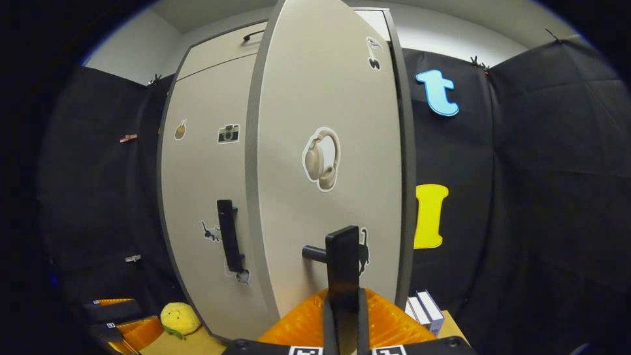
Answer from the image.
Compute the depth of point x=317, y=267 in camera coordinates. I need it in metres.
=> 0.149
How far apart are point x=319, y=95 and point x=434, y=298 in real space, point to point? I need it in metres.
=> 1.059
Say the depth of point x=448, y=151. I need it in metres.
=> 0.714
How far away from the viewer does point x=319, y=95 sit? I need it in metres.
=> 0.164
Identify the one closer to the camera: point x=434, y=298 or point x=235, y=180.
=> point x=235, y=180
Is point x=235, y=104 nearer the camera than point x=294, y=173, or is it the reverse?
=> point x=294, y=173
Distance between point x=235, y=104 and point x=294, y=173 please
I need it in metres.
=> 0.276
